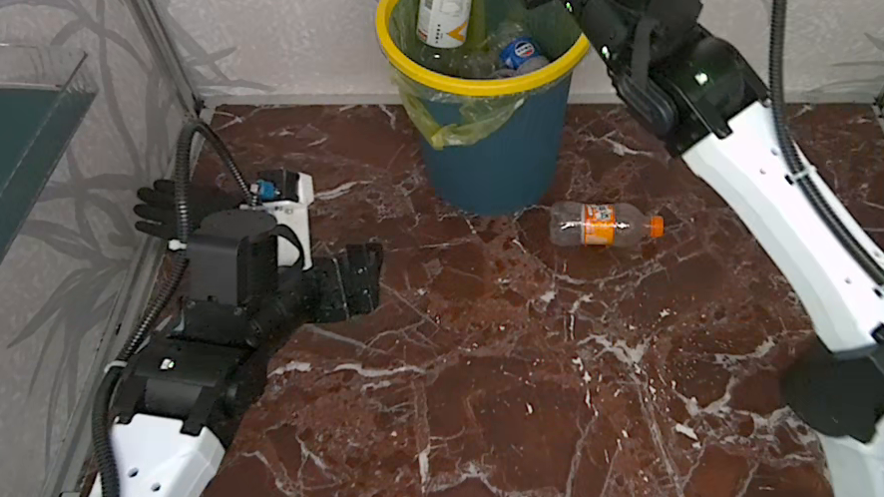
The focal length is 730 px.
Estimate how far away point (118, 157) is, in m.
1.082
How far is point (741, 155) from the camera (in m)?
0.521
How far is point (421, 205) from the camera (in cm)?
110.8
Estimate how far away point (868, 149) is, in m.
1.181
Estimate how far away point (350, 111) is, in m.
1.236
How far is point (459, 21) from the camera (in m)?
0.985
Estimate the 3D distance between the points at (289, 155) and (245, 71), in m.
0.184
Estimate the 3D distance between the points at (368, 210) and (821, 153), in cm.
72.3
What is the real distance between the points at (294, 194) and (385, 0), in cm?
36.5
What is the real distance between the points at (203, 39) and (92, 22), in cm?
18.8
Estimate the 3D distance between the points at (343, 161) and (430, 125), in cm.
27.3
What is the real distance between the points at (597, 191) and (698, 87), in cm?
60.5
